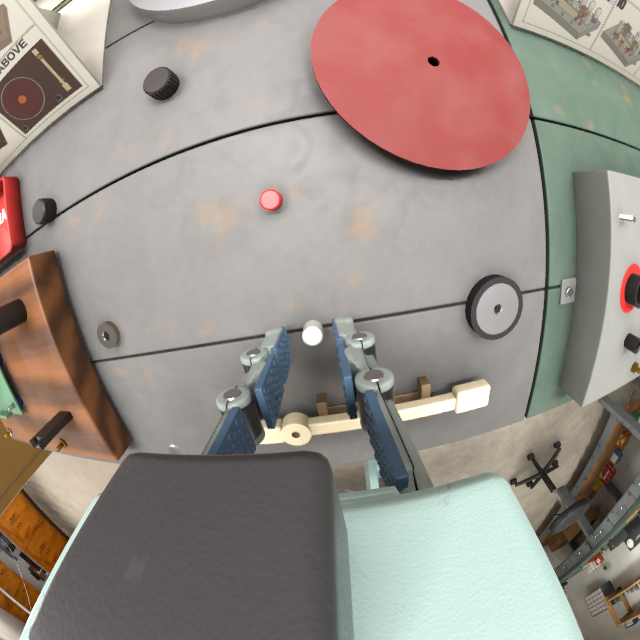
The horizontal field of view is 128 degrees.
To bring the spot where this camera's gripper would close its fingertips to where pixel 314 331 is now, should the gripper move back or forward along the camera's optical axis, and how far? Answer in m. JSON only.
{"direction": "forward", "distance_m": 0.023}

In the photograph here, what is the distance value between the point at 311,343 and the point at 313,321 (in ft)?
0.06

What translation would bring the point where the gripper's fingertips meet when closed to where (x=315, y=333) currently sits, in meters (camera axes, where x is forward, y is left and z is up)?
(0.023, -0.002, 0.011)

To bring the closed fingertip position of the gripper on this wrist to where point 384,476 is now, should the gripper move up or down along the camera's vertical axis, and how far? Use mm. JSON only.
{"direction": "down", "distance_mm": 30}

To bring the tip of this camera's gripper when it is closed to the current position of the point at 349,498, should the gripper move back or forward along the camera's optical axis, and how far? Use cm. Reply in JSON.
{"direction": "back", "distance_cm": 12.1}

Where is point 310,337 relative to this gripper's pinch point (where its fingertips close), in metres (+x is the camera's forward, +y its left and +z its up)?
(0.024, 0.001, 0.008)

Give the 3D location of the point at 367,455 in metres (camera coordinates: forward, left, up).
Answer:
(0.255, -0.046, -0.132)

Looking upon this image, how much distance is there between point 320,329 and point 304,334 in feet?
0.04

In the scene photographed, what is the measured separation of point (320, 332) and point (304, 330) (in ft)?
0.04

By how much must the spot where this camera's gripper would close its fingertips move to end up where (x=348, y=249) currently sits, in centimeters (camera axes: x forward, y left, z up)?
(1.9, -2.5, 6.8)

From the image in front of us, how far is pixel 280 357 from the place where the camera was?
0.16m

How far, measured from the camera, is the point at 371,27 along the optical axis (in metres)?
0.12

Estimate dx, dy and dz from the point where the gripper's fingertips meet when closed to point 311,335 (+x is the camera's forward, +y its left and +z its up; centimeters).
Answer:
(2.4, 0.0, 0.9)

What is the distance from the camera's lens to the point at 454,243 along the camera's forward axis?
0.19 meters

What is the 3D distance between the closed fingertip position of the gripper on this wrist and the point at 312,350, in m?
0.04

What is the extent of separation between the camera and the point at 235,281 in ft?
0.65

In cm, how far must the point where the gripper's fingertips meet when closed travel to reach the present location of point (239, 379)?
8.7

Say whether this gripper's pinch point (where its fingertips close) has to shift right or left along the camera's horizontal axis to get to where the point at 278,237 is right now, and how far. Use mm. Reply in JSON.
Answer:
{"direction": "left", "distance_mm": 23}

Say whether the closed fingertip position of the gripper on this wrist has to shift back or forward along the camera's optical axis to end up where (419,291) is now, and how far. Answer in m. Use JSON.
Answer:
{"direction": "forward", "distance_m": 0.028}

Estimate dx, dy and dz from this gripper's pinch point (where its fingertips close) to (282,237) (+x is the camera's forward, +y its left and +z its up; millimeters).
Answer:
(16, 20, 76)
